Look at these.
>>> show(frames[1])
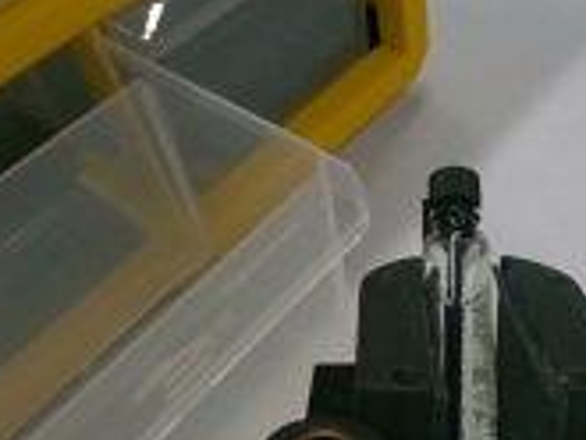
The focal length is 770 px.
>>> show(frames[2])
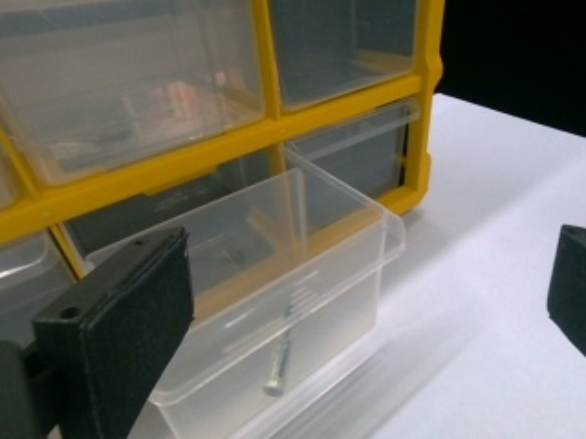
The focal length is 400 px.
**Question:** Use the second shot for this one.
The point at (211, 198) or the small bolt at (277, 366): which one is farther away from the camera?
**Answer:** The point at (211, 198).

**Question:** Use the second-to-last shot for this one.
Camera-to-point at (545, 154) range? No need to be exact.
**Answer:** ~309 mm.

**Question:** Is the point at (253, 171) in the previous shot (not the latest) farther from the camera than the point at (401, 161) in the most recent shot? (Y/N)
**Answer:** N.

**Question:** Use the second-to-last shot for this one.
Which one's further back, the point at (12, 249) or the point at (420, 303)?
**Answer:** The point at (12, 249).

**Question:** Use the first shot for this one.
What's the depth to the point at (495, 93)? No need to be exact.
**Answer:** ~340 mm.

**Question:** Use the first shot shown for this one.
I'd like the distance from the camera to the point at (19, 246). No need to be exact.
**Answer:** ~240 mm.

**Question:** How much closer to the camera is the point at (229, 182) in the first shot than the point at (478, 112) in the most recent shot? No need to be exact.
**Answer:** 290 mm.

